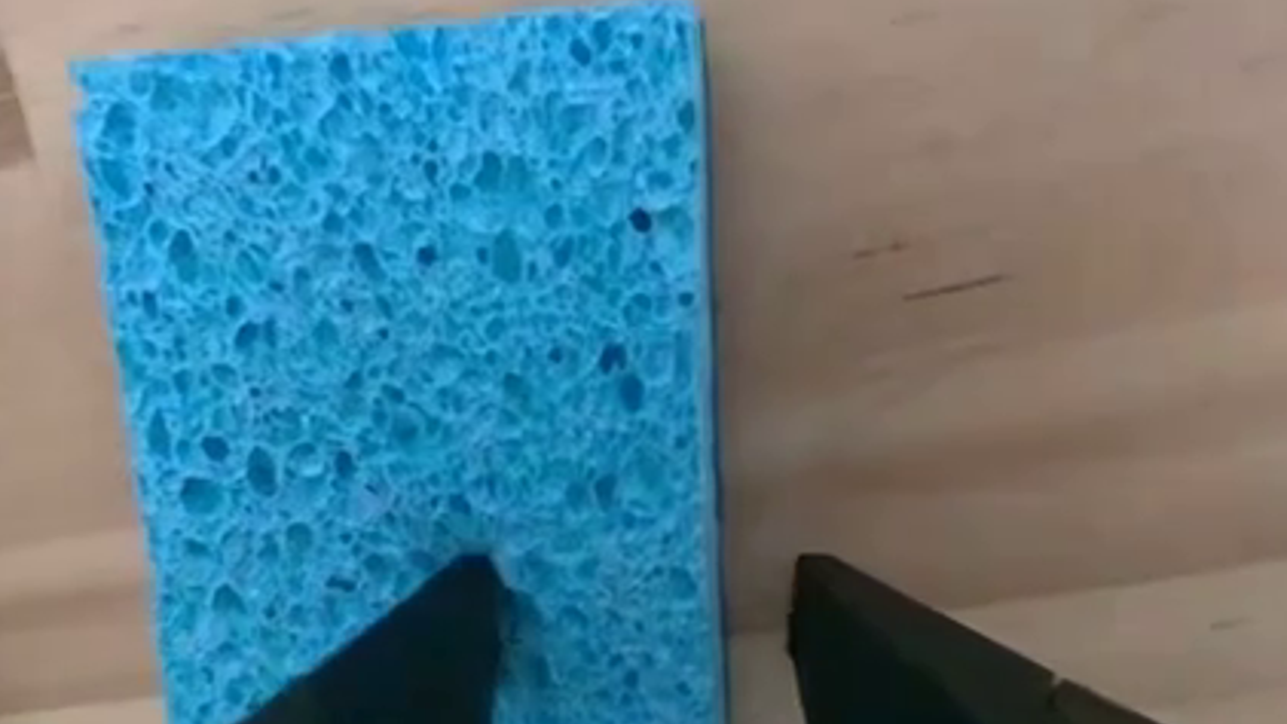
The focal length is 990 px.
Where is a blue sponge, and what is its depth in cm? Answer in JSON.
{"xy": [401, 203], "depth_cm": 9.3}
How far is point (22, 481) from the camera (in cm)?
12.4
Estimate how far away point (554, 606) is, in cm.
9.8
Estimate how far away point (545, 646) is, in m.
0.10
